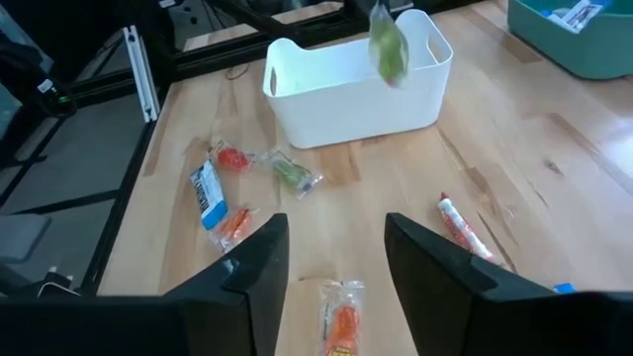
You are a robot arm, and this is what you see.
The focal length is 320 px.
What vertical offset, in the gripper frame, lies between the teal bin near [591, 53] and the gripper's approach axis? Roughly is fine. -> 2 inches up.
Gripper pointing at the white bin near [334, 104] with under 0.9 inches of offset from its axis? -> Yep.
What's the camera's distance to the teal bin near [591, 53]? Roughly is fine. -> 13 inches.
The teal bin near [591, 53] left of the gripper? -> Nope.
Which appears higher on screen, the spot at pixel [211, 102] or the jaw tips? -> The spot at pixel [211, 102].
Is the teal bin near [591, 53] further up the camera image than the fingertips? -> Yep.
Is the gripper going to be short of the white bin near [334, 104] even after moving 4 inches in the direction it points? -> Yep.
